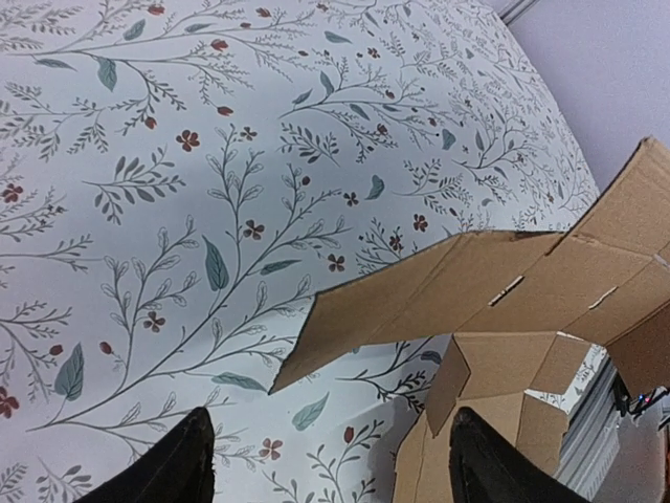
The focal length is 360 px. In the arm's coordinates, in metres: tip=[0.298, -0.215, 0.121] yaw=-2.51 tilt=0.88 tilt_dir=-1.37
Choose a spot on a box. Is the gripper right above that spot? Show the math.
Box: at (592, 283)
Spot straight below the gripper: (240, 396)
Error right in the image ~ 0.167 m
Error up in the image ~ 0.057 m
Image right, in the arm's axes = (cos(yaw), sin(yaw)) = (cos(-2.51), sin(-2.51)) = (-0.807, -0.590)
Image up, in the arm's axes = (-sin(yaw), cos(yaw)) = (0.590, -0.807)
Move = error right * image right + error up * image up = 0.167 * (-0.807, -0.590) + 0.057 * (0.590, -0.807) = (-0.101, -0.145) m
New position = tip + move = (0.298, -0.215) + (-0.101, -0.145) = (0.197, -0.360) m
Distance to move = sqrt((-0.101)**2 + (-0.145)**2) = 0.177 m
Lined up (within 0.02 m)? 0.177 >= 0.02, so no
